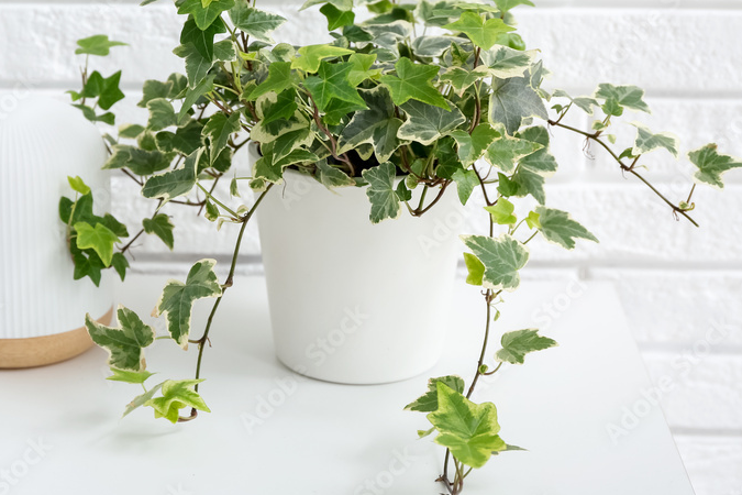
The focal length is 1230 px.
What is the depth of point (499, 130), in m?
0.669
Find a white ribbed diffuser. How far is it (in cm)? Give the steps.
Location: (2, 231)
Opposite edges: (0, 365), (4, 95)
Apparent span = √((4 − 0)² + (365 − 95)²) = 270 px
Actual span ≈ 16.9 cm
Distance = focal length × actual span / apparent span = 1230 × 16.9 / 270 = 77.0 cm
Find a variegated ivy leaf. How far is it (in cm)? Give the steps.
Location: (187, 298)
Opposite edges: (168, 332), (211, 260)
Apparent span = √((211 − 168)² + (332 − 260)²) = 84 px
Actual span ≈ 4.8 cm
Distance = focal length × actual span / apparent span = 1230 × 4.8 / 84 = 70.3 cm
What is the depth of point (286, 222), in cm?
75.2
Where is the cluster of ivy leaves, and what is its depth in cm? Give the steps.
Location: (347, 131)
Opposite edges: (111, 142), (732, 158)
Apparent span = √((732 − 111)² + (158 − 142)²) = 621 px
Actual span ≈ 35.4 cm
Distance = focal length × actual span / apparent span = 1230 × 35.4 / 621 = 70.1 cm
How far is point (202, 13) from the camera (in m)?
0.658
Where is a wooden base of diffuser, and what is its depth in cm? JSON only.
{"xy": [9, 347], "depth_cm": 77.5}
